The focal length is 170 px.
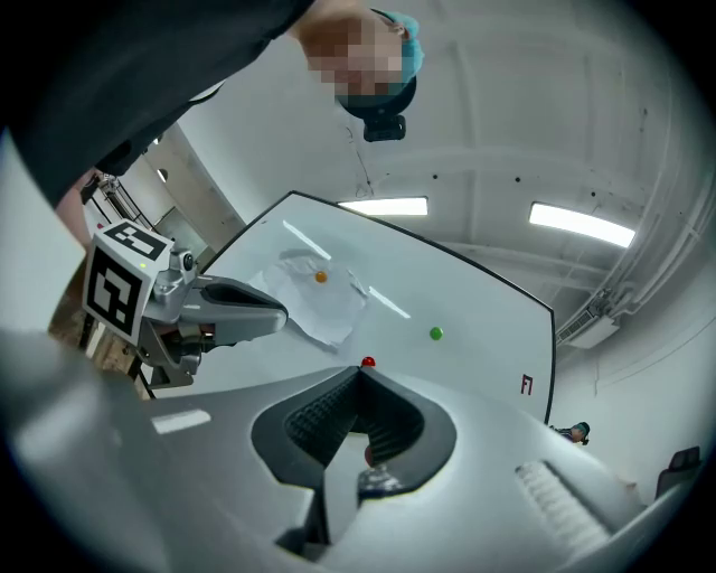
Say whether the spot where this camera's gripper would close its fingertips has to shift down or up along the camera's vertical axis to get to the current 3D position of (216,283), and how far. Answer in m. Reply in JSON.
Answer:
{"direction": "up", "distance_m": 0.052}

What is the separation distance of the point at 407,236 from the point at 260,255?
19.38 inches

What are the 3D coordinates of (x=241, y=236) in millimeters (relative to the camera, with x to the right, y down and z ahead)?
(-431, -167, 524)

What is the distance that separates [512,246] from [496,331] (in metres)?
2.629

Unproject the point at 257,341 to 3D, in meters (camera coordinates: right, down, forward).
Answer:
(-0.244, 0.141, 0.354)

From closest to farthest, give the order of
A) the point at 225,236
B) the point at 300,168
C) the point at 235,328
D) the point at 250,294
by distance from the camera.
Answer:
the point at 235,328
the point at 250,294
the point at 300,168
the point at 225,236

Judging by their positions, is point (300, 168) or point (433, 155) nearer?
point (433, 155)

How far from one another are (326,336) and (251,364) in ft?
0.624

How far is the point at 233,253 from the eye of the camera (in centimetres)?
48.5

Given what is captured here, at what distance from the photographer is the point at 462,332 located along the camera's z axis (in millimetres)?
396

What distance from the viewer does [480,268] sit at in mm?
511

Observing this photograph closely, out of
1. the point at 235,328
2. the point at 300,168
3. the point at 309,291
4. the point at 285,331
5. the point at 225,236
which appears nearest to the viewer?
the point at 235,328

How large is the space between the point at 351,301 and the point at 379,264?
14.7 centimetres

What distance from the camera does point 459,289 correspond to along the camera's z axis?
0.463 metres

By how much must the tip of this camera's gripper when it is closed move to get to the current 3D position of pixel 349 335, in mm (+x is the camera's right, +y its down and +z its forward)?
(-18, 69, 276)

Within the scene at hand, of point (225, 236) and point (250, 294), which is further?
point (225, 236)

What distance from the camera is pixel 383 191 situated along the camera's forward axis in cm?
254.9

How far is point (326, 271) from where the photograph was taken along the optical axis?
1.526 feet

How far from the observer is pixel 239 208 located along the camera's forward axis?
2120mm

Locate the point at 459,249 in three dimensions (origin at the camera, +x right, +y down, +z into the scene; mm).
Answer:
(1619, -554, 2502)

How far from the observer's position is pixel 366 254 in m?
0.507

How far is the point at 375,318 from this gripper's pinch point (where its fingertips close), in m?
0.306

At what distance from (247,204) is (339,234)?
2.635 meters

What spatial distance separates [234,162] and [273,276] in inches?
104.20

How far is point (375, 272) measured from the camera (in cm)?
47.6

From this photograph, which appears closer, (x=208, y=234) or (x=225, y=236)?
(x=208, y=234)

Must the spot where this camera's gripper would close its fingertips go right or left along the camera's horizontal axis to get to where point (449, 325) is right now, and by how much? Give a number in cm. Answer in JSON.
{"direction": "right", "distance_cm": 24.0}
